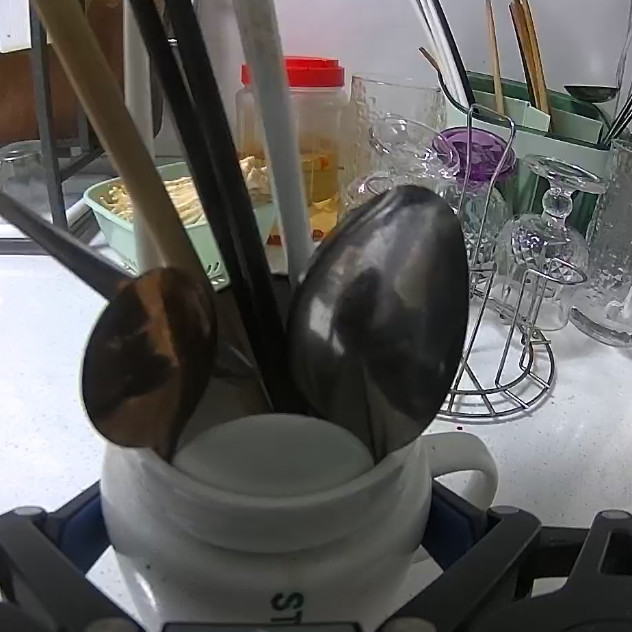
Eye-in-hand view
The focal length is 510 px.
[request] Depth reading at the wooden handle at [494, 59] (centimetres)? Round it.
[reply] 35
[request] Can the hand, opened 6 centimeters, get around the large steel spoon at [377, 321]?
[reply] yes
